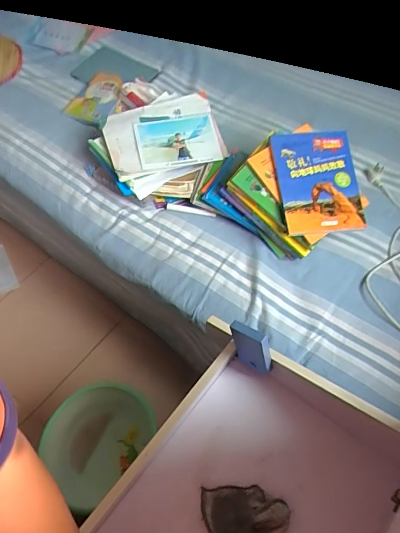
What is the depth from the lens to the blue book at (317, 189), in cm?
86.4
